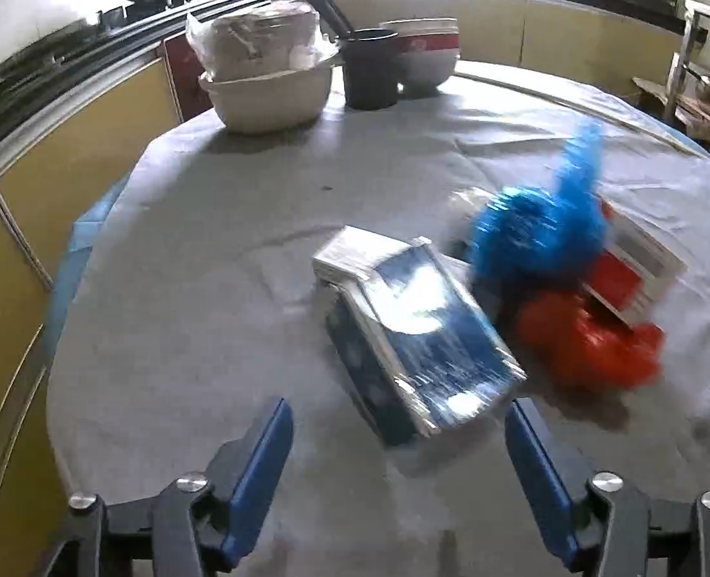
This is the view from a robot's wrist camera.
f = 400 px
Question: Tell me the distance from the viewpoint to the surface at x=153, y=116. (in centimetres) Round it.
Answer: The camera is 59 centimetres from the surface at x=153, y=116.

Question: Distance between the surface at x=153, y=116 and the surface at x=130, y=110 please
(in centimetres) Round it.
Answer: It's about 6 centimetres.

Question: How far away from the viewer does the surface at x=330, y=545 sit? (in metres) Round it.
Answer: Roughly 0.16 metres from the viewpoint.

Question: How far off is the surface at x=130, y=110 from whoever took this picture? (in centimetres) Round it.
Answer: Somewhere near 53 centimetres.

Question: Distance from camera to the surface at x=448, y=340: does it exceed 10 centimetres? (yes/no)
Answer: Yes

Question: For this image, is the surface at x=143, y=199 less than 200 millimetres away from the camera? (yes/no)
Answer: No

